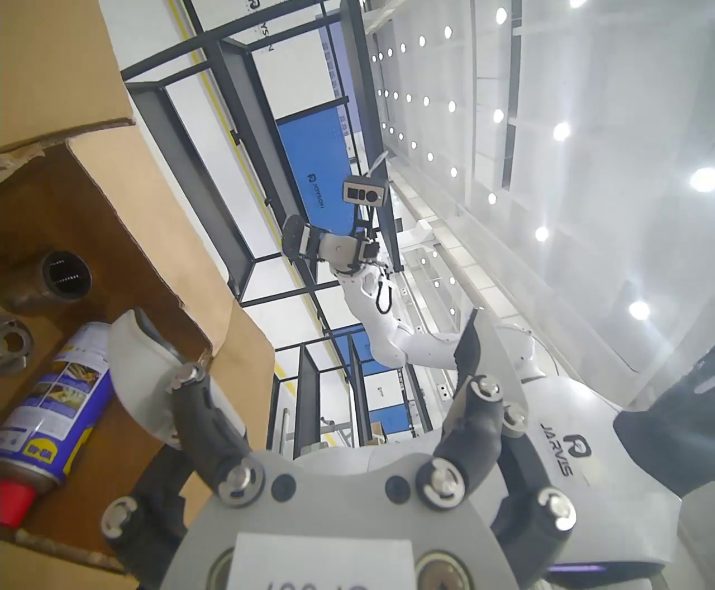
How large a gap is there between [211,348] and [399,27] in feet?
23.305

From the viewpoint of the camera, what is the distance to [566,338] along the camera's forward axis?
14.446 feet

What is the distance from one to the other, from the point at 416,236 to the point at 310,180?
13.886ft

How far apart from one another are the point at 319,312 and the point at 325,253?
3.547 m

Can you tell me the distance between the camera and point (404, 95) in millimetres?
5552

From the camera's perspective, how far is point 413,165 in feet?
20.701

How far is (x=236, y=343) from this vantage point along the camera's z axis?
13.78 inches

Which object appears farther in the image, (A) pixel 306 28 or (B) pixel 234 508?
(A) pixel 306 28

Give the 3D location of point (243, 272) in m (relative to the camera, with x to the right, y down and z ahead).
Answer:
(-0.465, -0.130, 1.260)

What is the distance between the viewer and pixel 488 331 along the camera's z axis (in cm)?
10.6

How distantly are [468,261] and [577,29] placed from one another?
401.8 centimetres

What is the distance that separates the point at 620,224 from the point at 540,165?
1392 millimetres

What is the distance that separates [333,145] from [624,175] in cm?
351.3

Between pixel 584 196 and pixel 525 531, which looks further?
pixel 584 196

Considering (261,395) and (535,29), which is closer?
(261,395)

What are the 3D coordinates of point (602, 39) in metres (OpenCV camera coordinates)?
(2.846, -2.836, 2.474)

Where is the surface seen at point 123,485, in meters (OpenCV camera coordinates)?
(-0.175, 0.149, 0.199)

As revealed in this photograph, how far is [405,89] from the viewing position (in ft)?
17.984

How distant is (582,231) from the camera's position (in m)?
3.702

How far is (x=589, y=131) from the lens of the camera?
10.101 ft

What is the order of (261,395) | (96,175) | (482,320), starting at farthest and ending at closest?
(261,395) → (96,175) → (482,320)

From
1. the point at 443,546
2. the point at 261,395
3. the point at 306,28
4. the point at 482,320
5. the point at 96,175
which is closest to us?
the point at 443,546

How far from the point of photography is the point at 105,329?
27.4 cm
